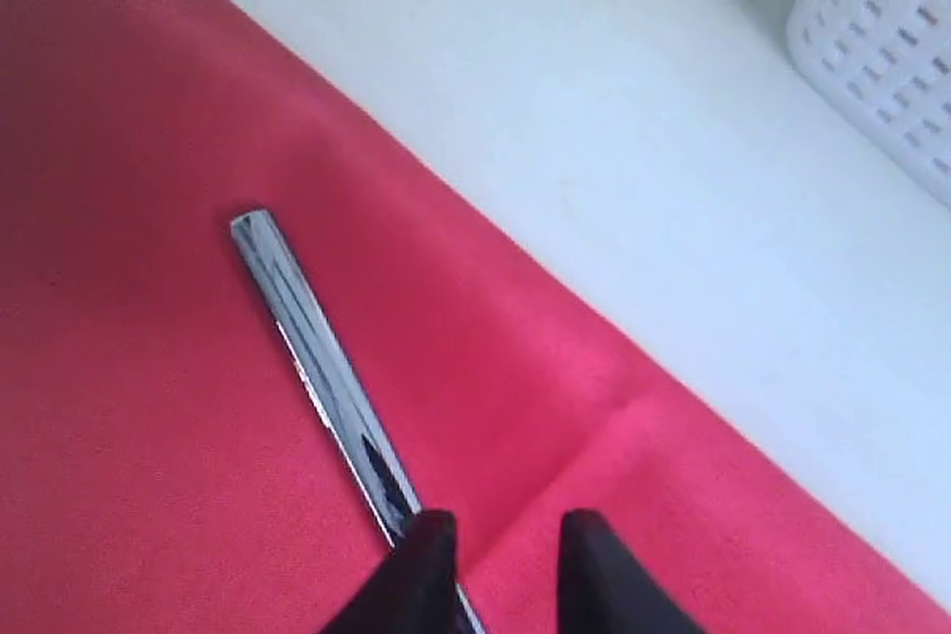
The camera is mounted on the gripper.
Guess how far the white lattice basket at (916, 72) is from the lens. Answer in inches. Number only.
6
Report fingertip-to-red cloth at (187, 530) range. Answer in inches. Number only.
3
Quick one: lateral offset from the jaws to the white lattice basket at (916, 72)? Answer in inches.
right: 3
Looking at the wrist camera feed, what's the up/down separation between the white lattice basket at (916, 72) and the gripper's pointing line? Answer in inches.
up: 3
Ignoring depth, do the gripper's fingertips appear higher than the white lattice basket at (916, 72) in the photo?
no
